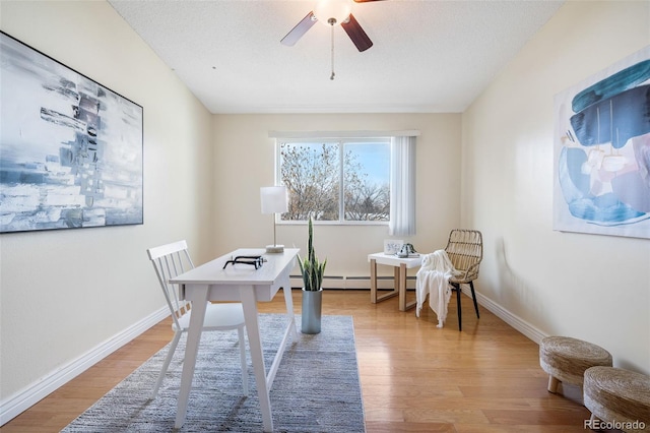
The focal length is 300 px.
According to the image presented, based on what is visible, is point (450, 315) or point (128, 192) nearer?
point (128, 192)

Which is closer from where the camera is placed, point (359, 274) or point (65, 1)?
point (65, 1)

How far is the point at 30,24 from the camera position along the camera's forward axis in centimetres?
167

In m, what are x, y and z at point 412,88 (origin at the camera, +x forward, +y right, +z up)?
(3.54, 1.05, 1.53)

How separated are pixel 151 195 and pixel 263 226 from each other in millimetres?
1701

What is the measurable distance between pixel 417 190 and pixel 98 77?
146 inches

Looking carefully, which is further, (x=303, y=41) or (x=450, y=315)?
(x=450, y=315)

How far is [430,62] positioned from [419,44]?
0.37 m

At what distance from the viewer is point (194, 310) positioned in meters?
1.48

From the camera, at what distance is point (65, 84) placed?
6.11 ft

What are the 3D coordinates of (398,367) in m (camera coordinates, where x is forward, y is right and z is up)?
(2.12, 0.53, -1.08)

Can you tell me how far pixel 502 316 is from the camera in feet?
10.2

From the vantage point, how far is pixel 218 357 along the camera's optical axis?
7.36 ft

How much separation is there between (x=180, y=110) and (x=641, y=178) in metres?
3.97

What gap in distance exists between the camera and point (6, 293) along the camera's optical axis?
5.11ft

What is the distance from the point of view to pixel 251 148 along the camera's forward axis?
171 inches

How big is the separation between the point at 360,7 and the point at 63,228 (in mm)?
2541

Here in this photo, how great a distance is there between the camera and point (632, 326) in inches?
66.4

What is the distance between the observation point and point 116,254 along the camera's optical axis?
7.80 ft

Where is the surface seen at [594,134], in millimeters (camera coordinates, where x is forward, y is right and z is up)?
(1913, 1745, 529)

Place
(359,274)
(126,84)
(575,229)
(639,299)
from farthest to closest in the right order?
1. (359,274)
2. (126,84)
3. (575,229)
4. (639,299)

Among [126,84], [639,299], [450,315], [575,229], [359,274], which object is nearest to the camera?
[639,299]

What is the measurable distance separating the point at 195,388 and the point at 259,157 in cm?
316
